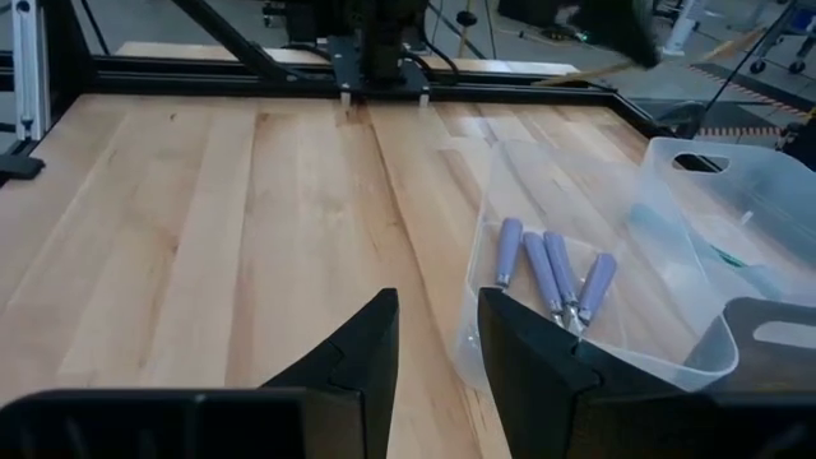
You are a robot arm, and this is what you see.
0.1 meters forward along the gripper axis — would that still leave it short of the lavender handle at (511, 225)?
yes
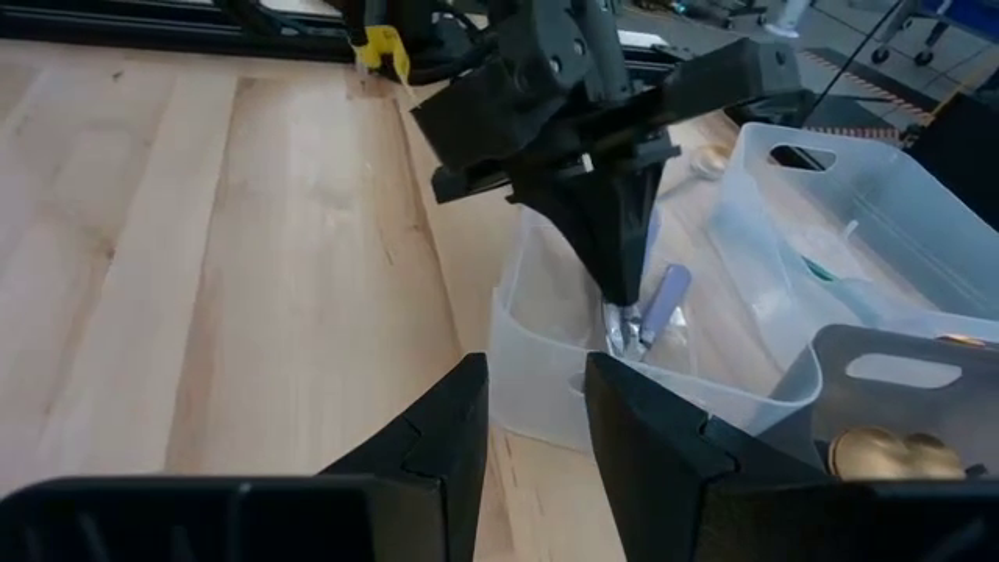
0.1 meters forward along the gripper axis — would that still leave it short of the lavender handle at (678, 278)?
yes
